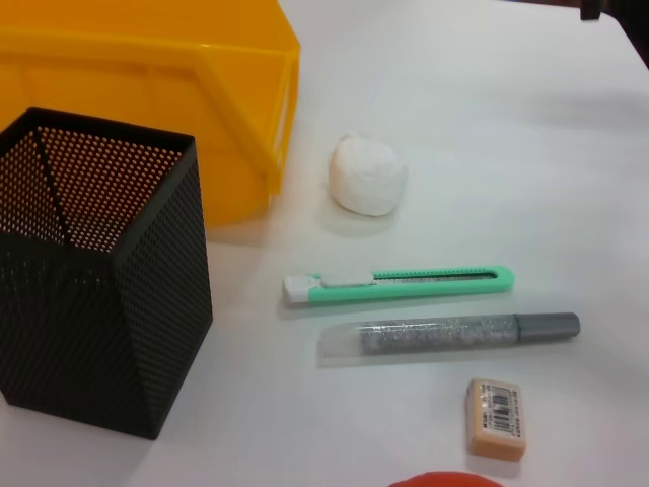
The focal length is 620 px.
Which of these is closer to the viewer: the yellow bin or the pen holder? the pen holder
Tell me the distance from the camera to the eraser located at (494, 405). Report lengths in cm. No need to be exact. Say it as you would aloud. twenty-seven centimetres
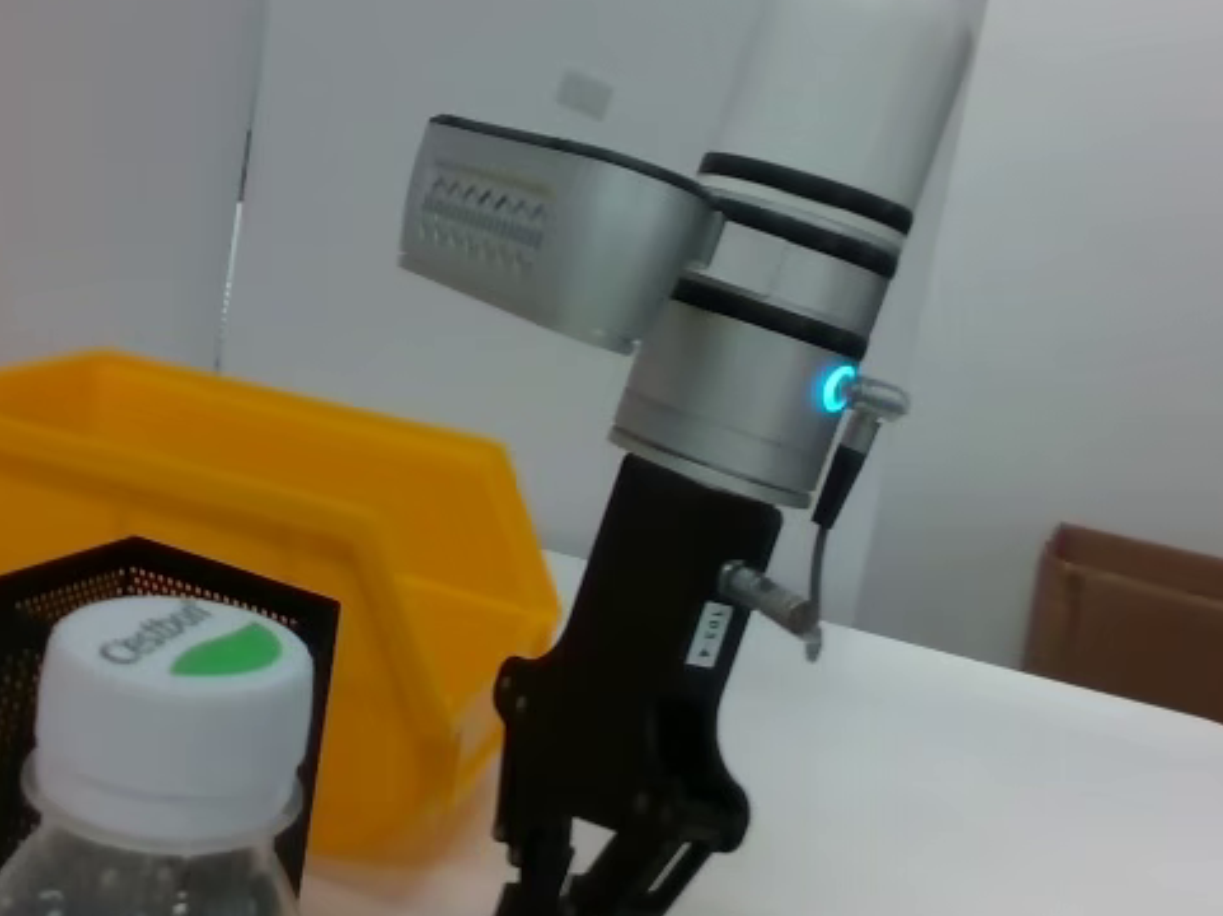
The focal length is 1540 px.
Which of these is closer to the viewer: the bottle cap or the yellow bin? the bottle cap
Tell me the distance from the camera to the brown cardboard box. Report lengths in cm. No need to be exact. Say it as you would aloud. two hundred thirty-nine centimetres
